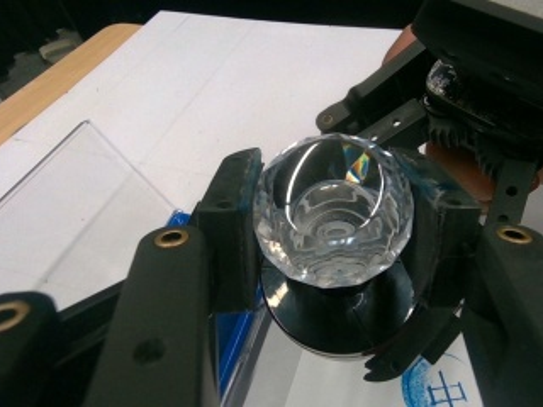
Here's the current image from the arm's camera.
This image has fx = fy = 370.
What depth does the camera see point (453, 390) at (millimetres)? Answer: About 185 mm.
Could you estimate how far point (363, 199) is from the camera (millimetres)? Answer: Estimated at 96 mm.
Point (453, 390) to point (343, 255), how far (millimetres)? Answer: Estimated: 150 mm.
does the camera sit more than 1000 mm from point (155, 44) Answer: no
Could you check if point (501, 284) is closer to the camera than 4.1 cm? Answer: no
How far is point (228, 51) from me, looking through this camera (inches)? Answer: Maybe 17.5 in.
